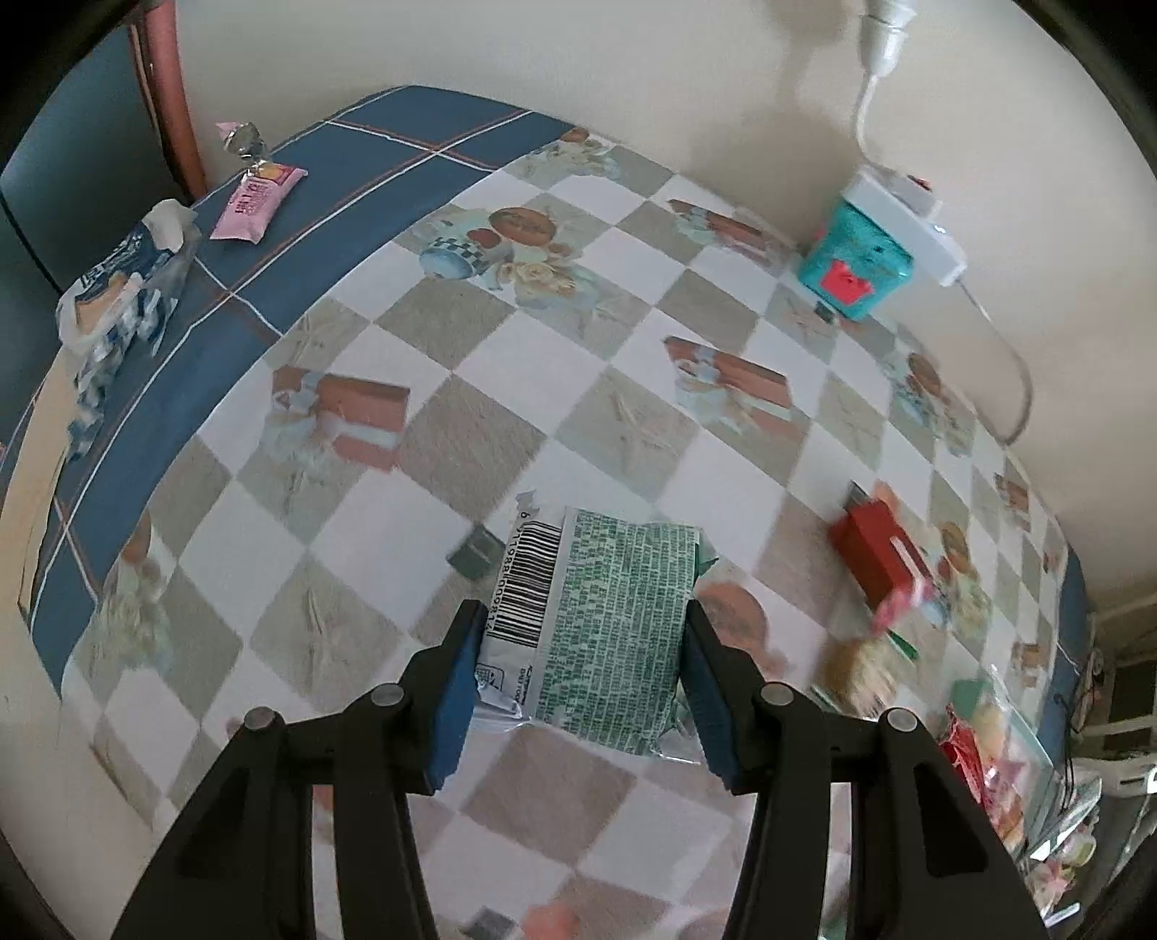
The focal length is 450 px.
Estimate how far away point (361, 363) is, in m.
0.23
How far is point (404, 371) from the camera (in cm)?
22.9
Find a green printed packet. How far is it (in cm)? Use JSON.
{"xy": [584, 627], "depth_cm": 10.2}
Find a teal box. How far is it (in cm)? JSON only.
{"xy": [853, 265], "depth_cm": 27.2}
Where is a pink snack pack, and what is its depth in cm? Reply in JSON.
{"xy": [267, 184], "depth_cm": 22.7}
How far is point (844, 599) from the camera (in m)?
0.23
